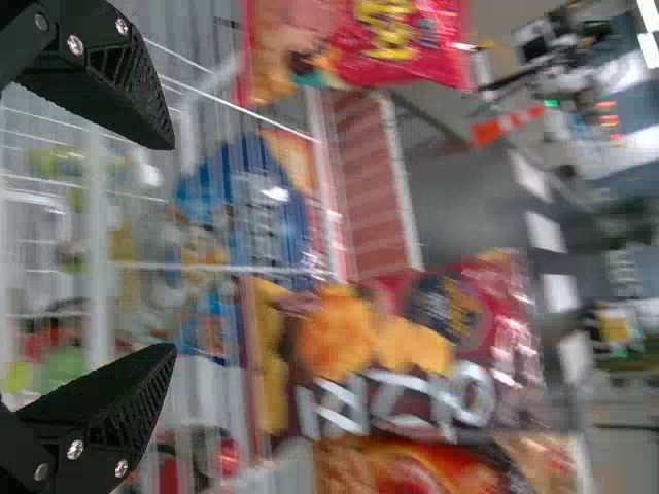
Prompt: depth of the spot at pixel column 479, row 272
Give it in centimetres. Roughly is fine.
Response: 35

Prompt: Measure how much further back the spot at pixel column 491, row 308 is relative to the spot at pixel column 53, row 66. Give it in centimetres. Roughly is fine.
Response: 23

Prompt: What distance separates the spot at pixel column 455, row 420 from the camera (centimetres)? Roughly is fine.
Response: 32

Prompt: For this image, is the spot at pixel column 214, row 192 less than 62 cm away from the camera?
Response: yep

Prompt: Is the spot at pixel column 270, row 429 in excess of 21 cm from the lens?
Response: yep

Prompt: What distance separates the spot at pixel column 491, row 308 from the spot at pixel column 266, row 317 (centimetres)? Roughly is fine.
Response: 19

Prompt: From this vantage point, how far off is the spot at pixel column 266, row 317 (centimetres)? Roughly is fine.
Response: 34

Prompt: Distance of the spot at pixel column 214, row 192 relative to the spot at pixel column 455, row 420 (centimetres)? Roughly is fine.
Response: 34

